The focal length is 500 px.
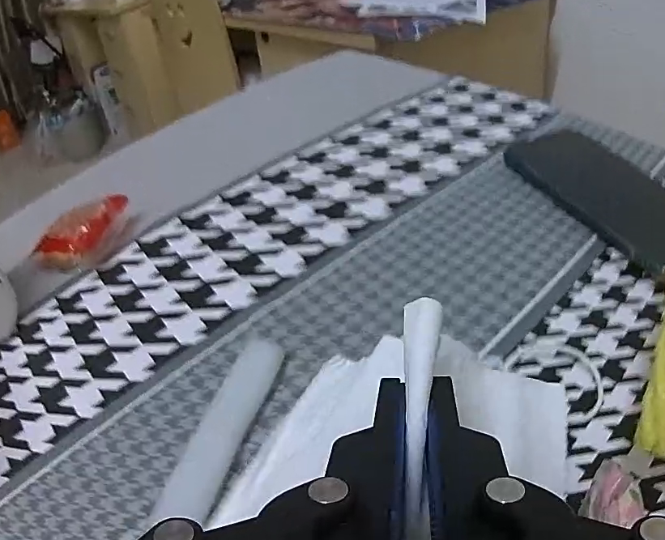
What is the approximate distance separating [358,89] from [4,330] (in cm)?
39.1

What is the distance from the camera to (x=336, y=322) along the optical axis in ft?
0.855

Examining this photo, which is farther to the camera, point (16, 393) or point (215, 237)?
point (215, 237)

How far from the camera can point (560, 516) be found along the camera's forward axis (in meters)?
0.066

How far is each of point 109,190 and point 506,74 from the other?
2.676ft

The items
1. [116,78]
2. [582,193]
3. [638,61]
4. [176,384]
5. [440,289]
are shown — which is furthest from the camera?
[116,78]

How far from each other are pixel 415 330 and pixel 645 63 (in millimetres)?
1062

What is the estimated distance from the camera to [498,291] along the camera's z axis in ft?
0.850

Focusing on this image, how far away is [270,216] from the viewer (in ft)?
1.114

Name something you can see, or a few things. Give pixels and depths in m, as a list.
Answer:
- white tissue (422, 340): 0.123 m

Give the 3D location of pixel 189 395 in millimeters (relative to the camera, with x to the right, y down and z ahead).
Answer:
(-73, 62, 239)

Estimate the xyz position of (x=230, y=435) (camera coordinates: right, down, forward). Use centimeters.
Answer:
(-4.7, 7.2, 21.0)

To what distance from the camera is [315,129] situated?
429 millimetres

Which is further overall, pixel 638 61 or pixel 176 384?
pixel 638 61

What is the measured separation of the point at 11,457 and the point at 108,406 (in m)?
0.071

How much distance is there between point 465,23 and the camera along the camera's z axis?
68.8 cm

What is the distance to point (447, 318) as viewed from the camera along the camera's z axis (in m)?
0.251

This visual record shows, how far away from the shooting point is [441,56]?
725mm
